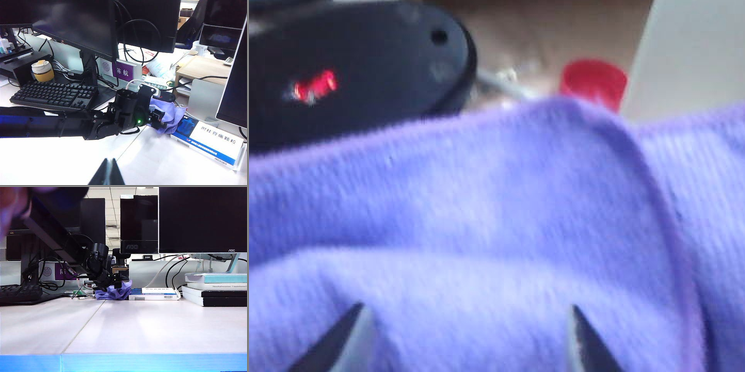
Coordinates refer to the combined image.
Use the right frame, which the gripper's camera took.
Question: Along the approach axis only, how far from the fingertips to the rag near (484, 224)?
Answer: 3.4 cm.

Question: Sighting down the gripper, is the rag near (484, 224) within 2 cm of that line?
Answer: yes

